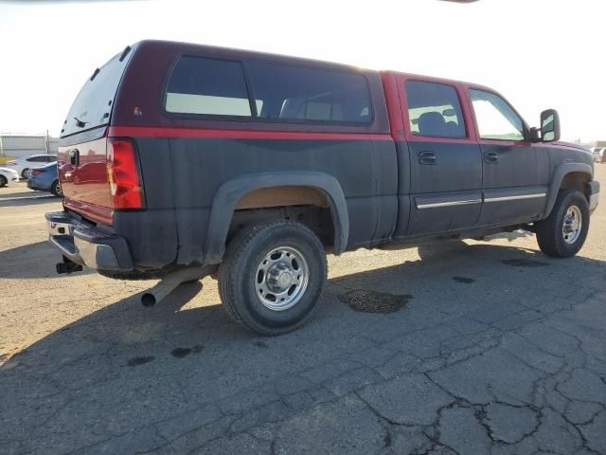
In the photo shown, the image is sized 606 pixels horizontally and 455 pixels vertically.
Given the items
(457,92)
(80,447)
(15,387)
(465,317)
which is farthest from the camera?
(457,92)

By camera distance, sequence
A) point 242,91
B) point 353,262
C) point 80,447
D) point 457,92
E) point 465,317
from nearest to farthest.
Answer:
point 80,447
point 242,91
point 465,317
point 457,92
point 353,262

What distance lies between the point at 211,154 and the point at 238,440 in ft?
5.64

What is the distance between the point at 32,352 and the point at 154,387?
3.70ft

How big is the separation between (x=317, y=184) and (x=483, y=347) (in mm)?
1664

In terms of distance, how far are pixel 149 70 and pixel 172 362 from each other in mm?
1899

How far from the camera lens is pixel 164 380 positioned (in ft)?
8.85

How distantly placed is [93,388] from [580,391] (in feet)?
9.37

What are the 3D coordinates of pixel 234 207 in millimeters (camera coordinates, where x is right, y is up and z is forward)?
(-467, 139, 3000)

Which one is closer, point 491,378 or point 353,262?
point 491,378

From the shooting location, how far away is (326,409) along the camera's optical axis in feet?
7.76

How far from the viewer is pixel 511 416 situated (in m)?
2.31

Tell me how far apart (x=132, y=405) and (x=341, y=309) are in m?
1.98

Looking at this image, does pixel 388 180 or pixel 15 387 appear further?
pixel 388 180

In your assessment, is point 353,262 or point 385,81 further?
point 353,262

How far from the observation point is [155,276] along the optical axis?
318cm

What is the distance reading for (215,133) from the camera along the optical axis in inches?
115

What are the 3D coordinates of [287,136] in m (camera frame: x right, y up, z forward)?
(-0.12, 0.67, 3.25)

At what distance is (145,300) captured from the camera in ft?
9.78

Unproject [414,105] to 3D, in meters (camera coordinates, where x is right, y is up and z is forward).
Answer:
(1.05, 1.15, 4.16)

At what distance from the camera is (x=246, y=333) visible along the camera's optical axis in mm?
3408

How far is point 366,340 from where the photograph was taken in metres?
3.23

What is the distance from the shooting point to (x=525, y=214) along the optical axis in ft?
17.0
